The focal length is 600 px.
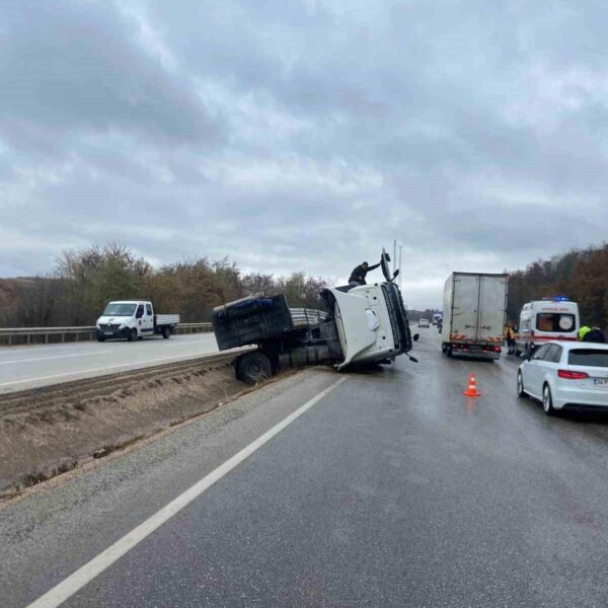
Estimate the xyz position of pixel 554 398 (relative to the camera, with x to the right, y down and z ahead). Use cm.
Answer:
(450, 170, 1080)

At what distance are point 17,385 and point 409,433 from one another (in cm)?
854

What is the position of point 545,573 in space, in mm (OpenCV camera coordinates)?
(1629, 1813, 4059)

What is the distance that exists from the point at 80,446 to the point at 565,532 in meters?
7.19

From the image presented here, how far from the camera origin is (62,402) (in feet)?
33.9

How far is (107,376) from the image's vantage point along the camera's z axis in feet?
47.5

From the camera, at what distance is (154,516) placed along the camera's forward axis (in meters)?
4.91

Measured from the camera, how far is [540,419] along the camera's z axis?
10734mm

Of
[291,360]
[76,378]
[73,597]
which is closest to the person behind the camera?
[73,597]

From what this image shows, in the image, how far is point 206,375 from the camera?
16.7 m

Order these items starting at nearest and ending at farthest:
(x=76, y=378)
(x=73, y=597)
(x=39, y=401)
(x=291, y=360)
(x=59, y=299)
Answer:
(x=73, y=597)
(x=39, y=401)
(x=76, y=378)
(x=291, y=360)
(x=59, y=299)

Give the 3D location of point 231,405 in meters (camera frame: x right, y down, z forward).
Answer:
(-1.32, 1.86, 11.00)

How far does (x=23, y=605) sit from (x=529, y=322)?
1111 inches

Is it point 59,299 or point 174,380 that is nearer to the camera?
point 174,380

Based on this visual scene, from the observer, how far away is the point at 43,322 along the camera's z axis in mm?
34625

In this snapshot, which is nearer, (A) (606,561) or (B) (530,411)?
(A) (606,561)

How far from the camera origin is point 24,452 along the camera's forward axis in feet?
27.3

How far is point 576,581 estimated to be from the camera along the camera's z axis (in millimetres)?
3945

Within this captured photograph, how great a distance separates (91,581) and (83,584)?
0.05m

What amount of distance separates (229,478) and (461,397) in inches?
328

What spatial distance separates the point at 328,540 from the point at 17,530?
7.74 feet

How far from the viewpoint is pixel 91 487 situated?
5637mm

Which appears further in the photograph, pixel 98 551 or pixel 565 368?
pixel 565 368
